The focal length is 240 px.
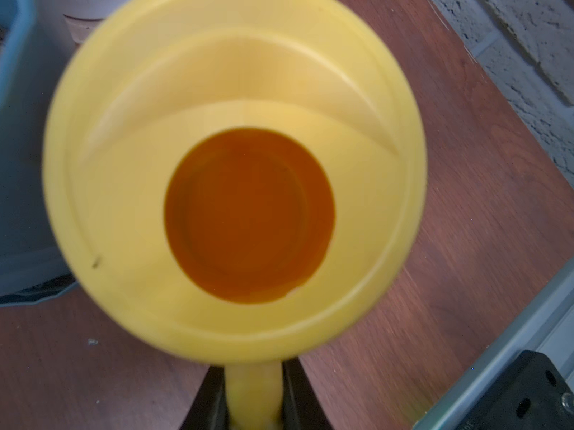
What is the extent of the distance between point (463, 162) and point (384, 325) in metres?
0.187

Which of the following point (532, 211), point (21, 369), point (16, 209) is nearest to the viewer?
point (16, 209)

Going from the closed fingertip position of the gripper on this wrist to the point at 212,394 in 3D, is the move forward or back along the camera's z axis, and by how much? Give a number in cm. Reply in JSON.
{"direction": "back", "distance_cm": 3.1}

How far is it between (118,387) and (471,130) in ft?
1.272

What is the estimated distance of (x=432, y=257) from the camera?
0.773 ft

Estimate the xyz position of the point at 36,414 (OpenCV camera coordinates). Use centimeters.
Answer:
(-14.7, 11.0, 12.7)

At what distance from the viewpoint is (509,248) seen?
0.260m

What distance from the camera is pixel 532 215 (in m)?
0.281

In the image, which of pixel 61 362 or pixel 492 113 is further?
pixel 492 113

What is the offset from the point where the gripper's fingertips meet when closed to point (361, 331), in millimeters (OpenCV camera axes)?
(67, 35, 101)

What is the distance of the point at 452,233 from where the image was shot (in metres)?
0.250

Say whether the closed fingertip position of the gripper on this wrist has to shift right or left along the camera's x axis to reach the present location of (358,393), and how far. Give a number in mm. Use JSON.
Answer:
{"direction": "right", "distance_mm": 60}

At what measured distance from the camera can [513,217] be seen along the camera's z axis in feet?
0.897

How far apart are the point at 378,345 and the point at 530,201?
0.231 metres

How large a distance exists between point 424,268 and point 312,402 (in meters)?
0.201

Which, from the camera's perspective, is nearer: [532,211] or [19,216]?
[19,216]

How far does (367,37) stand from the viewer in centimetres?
6.3

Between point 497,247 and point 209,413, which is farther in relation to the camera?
point 497,247

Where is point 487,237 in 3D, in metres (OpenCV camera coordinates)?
(0.192, 0.020, 0.258)

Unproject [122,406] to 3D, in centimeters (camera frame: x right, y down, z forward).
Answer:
(-10.2, 11.0, 14.0)

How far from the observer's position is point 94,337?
14.4cm

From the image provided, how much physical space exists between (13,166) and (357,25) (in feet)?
0.299

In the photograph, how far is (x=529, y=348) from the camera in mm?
223

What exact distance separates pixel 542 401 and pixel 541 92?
295 mm

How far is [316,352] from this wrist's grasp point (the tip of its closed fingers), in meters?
0.100

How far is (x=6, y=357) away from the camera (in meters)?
0.128

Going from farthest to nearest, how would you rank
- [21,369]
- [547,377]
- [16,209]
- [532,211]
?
[532,211] > [547,377] > [21,369] > [16,209]
